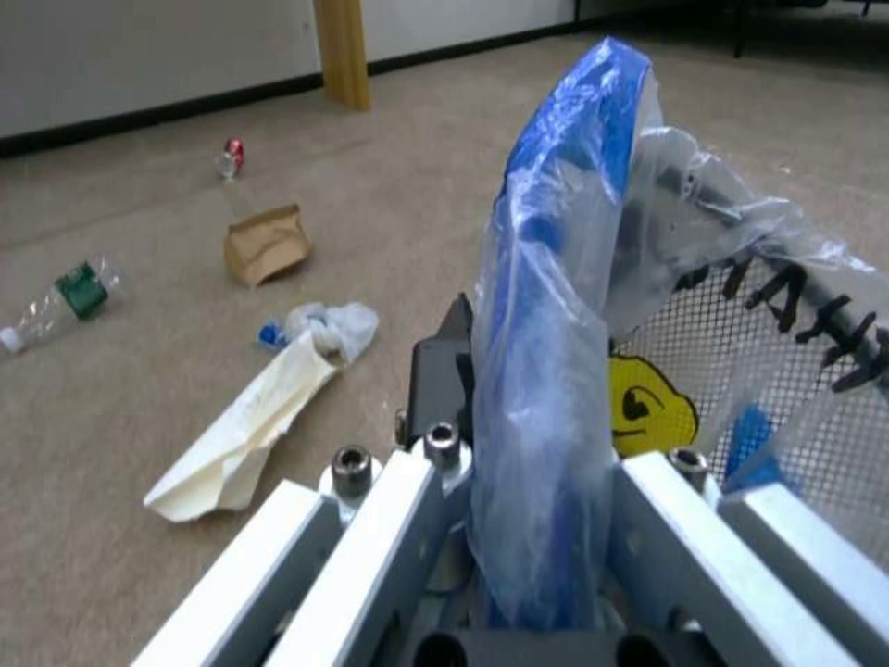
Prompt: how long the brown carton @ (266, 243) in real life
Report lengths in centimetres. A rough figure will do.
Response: roughly 16 centimetres

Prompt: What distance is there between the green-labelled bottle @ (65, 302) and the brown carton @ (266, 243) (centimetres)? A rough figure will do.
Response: roughly 34 centimetres

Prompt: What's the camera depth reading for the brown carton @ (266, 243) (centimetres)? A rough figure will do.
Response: roughly 84 centimetres

